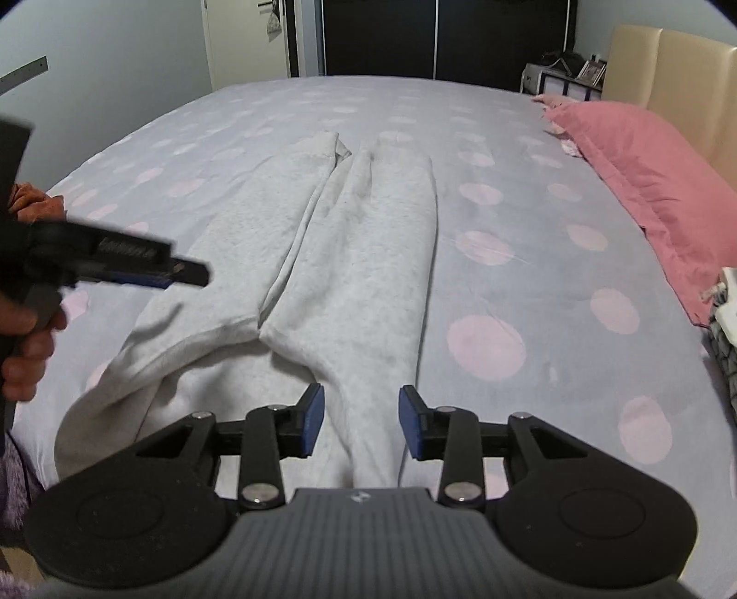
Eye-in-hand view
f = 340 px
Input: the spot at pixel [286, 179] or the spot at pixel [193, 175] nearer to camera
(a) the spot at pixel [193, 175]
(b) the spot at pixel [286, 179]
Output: (b)
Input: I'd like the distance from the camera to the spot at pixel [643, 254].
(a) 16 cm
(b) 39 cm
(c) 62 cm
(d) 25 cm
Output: (b)
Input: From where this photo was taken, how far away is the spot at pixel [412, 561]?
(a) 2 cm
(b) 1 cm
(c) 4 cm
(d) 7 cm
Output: (c)
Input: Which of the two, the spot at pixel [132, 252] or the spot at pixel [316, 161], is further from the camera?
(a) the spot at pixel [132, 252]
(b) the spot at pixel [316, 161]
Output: (b)
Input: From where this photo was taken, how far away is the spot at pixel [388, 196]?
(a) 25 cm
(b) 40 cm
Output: (b)
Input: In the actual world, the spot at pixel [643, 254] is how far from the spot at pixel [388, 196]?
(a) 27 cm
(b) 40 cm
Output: (b)
